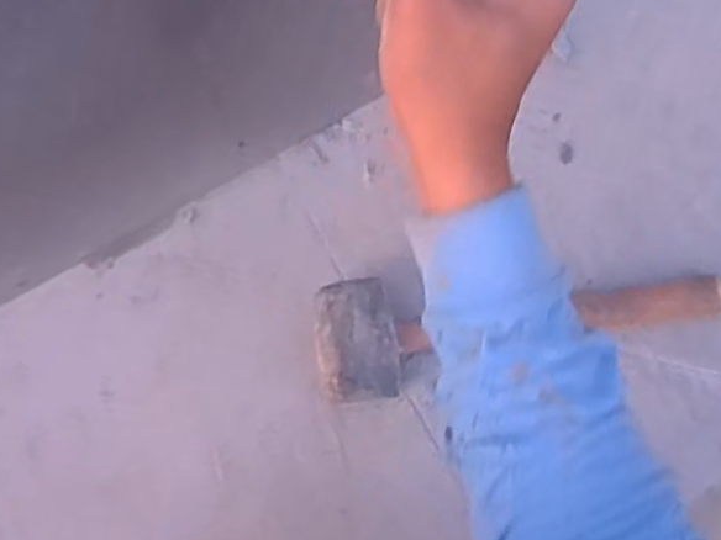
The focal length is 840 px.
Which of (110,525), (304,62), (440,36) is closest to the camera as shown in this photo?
(440,36)

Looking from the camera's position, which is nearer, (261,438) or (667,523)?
(667,523)

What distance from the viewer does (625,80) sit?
71.8 cm

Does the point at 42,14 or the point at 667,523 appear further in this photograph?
the point at 42,14

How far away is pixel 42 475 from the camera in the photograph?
0.708m

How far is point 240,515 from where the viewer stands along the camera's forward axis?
69.1 cm

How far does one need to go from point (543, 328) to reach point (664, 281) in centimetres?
37.9

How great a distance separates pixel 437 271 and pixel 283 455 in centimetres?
37.2

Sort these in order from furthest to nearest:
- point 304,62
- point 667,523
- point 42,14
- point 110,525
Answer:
point 110,525, point 304,62, point 42,14, point 667,523

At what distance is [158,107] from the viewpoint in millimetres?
558

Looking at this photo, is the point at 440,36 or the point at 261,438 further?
the point at 261,438

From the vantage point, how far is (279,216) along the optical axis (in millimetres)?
724

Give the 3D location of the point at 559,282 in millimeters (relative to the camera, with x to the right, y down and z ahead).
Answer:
(85, 6, 352)

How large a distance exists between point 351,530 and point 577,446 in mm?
375

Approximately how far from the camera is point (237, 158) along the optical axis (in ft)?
2.276

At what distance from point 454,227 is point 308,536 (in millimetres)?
415

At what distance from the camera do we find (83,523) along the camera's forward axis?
700 mm

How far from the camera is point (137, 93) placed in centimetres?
52.8

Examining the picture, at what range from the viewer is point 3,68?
1.461 ft

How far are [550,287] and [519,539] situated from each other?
121mm

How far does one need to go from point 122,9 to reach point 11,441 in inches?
16.42

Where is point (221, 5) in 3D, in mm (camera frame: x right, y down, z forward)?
(-78, -150, 483)

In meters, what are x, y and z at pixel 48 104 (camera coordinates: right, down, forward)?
(-0.180, -0.096, 0.504)
